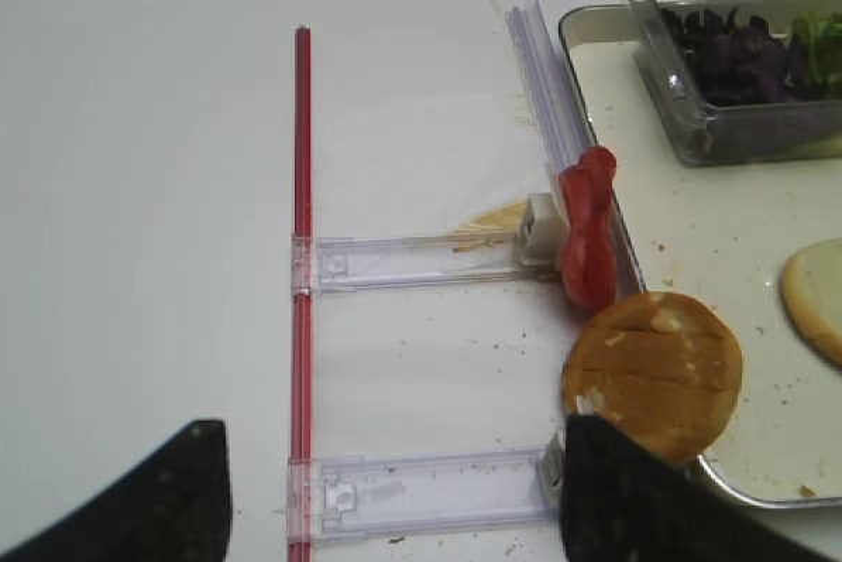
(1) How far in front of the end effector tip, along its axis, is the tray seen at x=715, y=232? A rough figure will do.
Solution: ~0.30 m
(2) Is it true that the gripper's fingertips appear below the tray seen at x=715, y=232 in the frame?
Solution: yes
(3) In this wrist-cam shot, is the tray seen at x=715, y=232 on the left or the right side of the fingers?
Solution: right
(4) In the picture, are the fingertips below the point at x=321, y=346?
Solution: yes
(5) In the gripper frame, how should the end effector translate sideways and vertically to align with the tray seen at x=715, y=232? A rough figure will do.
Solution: right 0.20 m / down 0.04 m
